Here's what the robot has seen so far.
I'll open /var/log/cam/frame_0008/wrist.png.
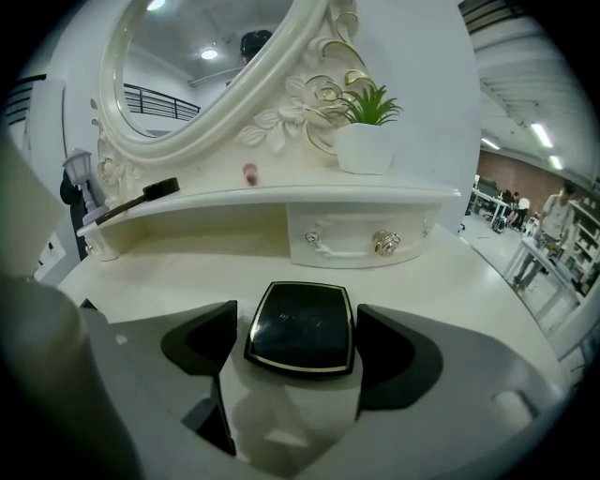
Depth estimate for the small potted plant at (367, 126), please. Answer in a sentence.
In this image, the depth of the small potted plant at (367, 126) is roughly 10.1 cm.
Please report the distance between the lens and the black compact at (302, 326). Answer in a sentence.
The distance from the camera to the black compact at (302, 326) is 8.2 cm.
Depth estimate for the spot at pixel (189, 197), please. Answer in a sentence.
Measured from the camera, the spot at pixel (189, 197) is 10.9 cm away.
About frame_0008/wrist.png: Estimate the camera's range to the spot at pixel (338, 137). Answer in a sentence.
By my estimate, the spot at pixel (338, 137) is 12.8 cm from the camera.
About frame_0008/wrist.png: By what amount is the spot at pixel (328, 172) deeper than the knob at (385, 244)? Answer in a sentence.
The spot at pixel (328, 172) is more remote from the camera than the knob at (385, 244) by 3.0 cm.
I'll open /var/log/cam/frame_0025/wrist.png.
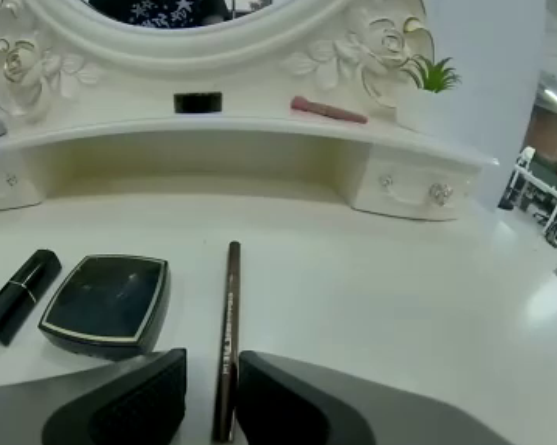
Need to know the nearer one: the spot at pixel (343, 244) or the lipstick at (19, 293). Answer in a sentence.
In this photo, of the spot at pixel (343, 244) and the lipstick at (19, 293), the one closer to the camera is the lipstick at (19, 293).
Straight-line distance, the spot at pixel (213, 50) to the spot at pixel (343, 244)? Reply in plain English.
Straight-line distance, the spot at pixel (213, 50) to the spot at pixel (343, 244): 25.7 cm.
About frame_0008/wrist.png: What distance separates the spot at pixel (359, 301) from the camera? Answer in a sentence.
Looking through the camera, the spot at pixel (359, 301) is about 11.3 cm away.
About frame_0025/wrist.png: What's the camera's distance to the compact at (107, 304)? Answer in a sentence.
The compact at (107, 304) has a depth from the camera of 9.6 cm.
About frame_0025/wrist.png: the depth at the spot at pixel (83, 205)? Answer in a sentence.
From the lens, the spot at pixel (83, 205) is about 20.8 cm away.
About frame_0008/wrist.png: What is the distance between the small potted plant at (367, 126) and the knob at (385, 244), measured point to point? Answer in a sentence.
The knob at (385, 244) lies at a distance from the small potted plant at (367, 126) of about 10.7 cm.
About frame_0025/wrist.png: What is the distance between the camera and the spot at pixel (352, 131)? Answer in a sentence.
From the lens, the spot at pixel (352, 131) is about 20.5 cm away.
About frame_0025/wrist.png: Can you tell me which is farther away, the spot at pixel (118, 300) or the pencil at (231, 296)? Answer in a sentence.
Seen from the camera, of the spot at pixel (118, 300) and the pencil at (231, 296) the further one is the pencil at (231, 296).
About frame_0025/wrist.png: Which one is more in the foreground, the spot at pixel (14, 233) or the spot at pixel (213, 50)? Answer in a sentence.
Measured from the camera, the closer of the spot at pixel (14, 233) and the spot at pixel (213, 50) is the spot at pixel (14, 233).
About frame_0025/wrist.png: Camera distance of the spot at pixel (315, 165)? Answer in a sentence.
The distance between the lens and the spot at pixel (315, 165) is 32.8 cm.
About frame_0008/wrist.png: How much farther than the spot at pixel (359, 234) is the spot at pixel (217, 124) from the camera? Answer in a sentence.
Taking the spot at pixel (359, 234) as the reference, the spot at pixel (217, 124) is farther away by 3.1 cm.
